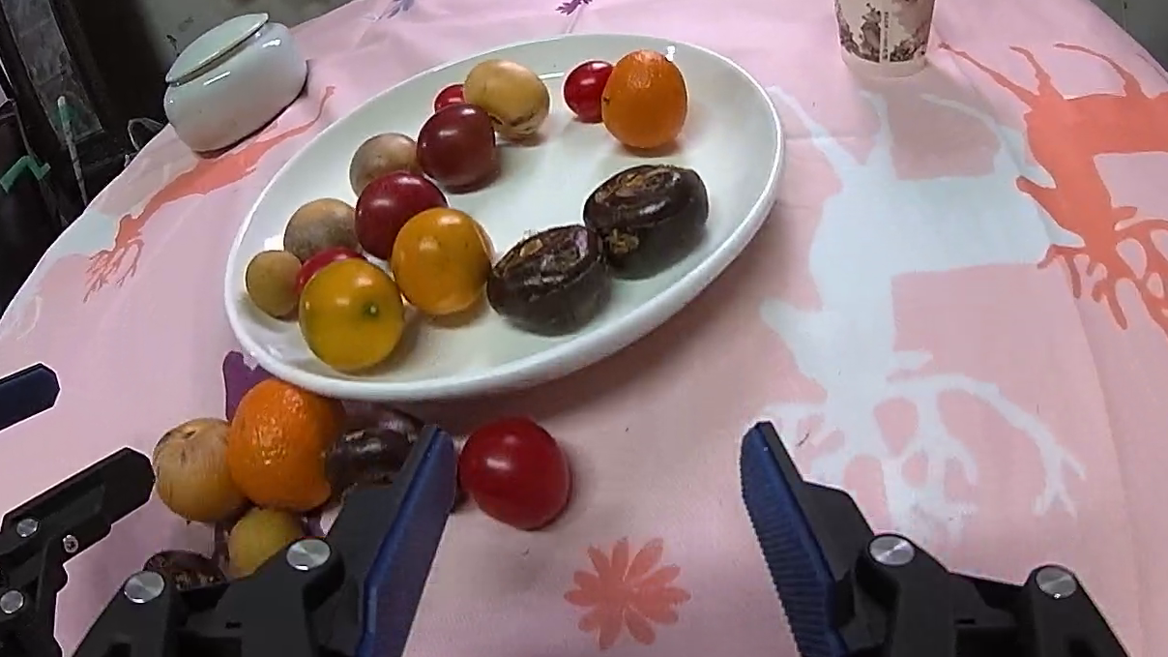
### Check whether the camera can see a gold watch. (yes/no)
no

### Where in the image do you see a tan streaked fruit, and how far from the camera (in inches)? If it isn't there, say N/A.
(195,469), 6.5 in

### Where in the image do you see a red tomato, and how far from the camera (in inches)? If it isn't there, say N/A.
(514,472), 6.2 in

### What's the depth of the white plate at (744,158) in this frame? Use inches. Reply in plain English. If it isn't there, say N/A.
I'd say 9.4 in.

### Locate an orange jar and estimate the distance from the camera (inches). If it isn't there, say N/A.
N/A

